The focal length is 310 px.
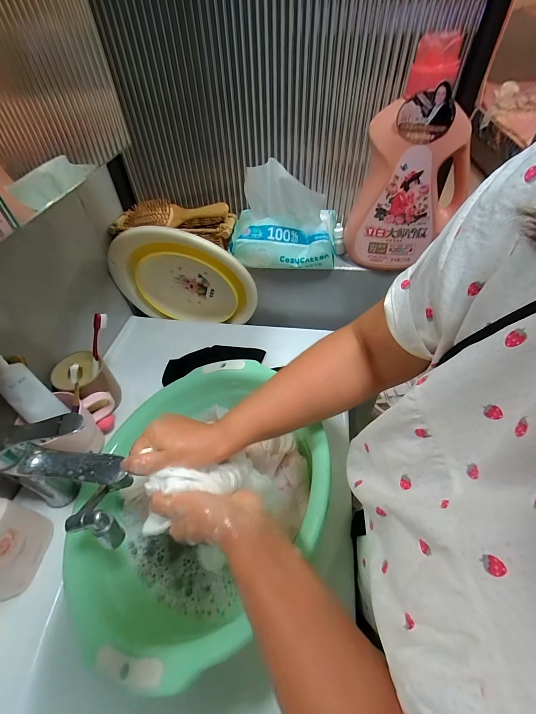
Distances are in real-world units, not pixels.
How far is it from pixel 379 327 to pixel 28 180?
25.32 inches

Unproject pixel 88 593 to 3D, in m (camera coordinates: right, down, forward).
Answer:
(-0.220, 0.290, 0.382)

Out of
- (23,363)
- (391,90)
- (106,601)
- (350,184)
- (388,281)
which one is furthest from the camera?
(388,281)

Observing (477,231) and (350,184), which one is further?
(350,184)

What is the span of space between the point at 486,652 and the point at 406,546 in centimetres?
7.1

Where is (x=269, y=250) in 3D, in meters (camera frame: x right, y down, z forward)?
(0.002, -0.195, 0.573)

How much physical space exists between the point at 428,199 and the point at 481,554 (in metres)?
0.507

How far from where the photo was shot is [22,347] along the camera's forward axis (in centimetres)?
63.0

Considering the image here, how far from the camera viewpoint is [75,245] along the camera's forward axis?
0.570 meters

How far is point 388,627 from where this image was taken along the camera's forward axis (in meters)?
0.194

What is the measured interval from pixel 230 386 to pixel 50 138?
130.2 centimetres

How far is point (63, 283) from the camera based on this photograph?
2.019 ft

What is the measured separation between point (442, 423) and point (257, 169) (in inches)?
18.82

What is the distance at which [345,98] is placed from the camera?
1.595 ft

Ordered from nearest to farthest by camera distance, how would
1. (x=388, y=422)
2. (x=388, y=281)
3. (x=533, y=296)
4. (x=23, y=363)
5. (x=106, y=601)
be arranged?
(x=533, y=296), (x=388, y=422), (x=106, y=601), (x=23, y=363), (x=388, y=281)

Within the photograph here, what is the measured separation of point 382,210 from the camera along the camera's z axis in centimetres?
51.3

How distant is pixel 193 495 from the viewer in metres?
0.288

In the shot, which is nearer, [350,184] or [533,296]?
[533,296]

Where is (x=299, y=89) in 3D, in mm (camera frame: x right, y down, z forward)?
(50, -426, 495)

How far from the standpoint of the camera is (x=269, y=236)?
1.867 feet

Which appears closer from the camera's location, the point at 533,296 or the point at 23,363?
the point at 533,296

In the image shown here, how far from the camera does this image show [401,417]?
23.4cm

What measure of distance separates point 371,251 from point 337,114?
0.732 ft
